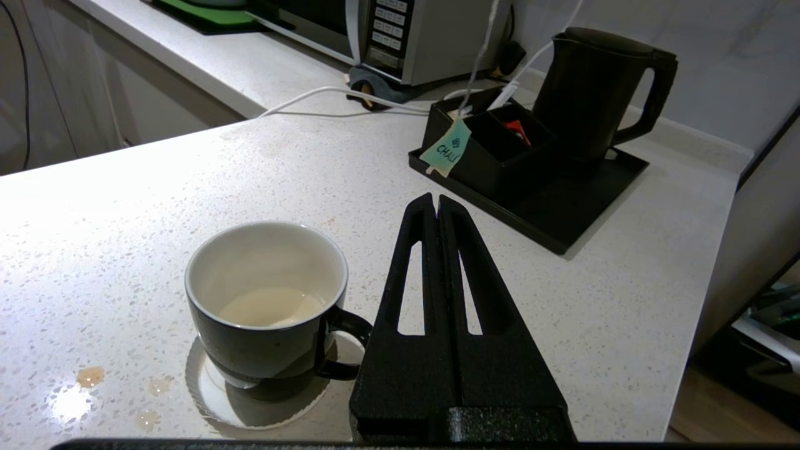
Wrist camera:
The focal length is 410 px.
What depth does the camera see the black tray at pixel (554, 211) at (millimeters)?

It's about 519 mm away.

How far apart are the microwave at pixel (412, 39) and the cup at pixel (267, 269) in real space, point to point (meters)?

The distance is about 0.531 m.

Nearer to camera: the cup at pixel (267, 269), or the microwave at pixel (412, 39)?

Closer: the cup

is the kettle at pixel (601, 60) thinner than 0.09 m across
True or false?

false

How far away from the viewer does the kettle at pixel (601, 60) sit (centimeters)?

Maybe 52.7 cm.

